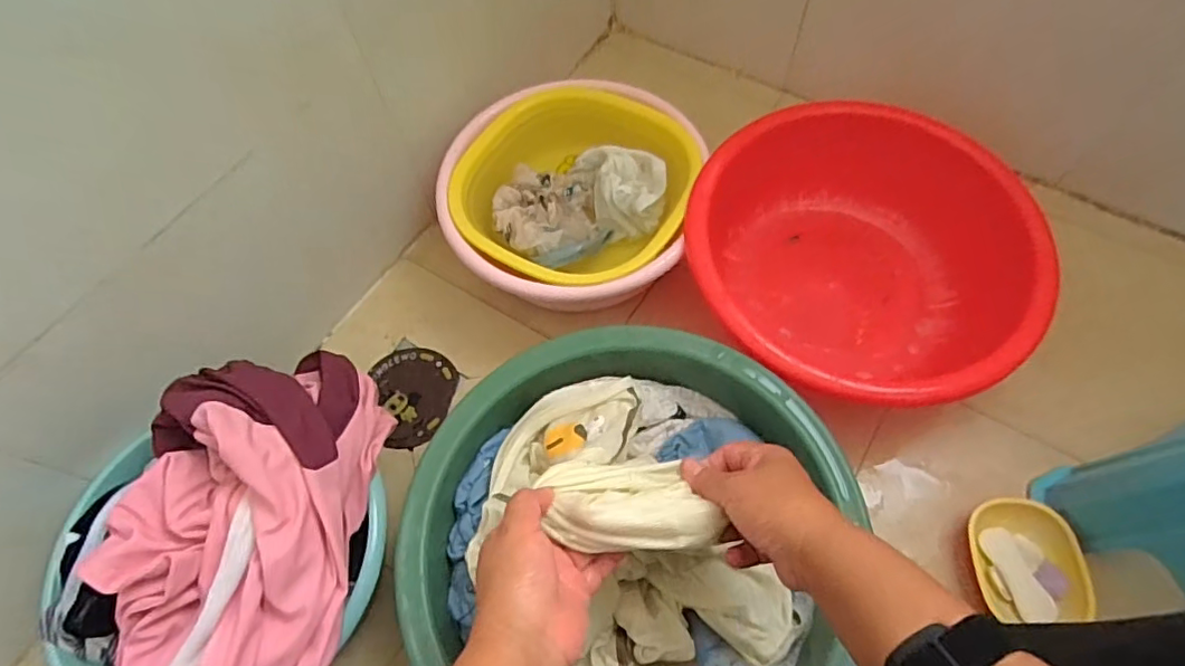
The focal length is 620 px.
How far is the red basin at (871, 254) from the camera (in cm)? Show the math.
Opposite edges: (686, 259), (1059, 259)
True span ≈ 42.4 cm
Span in the image = 1059 - 686 = 373 px
Distance = focal length · true span / span in the image = 620 · 42.4 / 373 = 70.5 cm
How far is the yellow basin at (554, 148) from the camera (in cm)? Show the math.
Opposite edges: (450, 176), (697, 176)
True span ≈ 28.4 cm
Span in the image = 697 - 450 = 247 px
Distance = focal length · true span / span in the image = 620 · 28.4 / 247 = 71.3 cm
